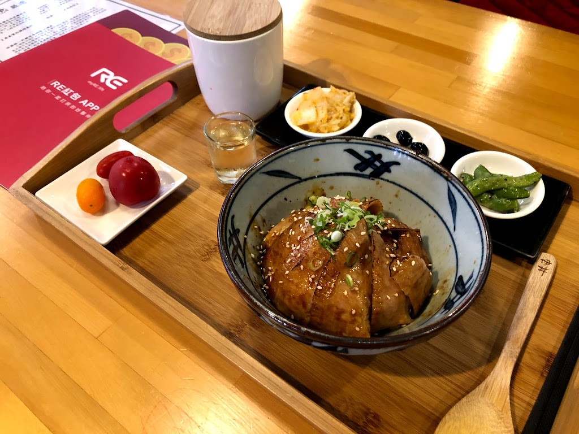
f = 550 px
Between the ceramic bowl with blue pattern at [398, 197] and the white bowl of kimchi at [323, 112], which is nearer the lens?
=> ceramic bowl with blue pattern
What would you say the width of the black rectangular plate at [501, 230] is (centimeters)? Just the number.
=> 8.5
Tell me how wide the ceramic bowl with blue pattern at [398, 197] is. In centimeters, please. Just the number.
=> 18.8
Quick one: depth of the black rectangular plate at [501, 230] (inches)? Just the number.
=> 16.5
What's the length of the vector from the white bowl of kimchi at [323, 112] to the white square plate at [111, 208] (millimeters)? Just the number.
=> 208
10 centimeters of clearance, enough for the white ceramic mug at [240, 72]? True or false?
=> true
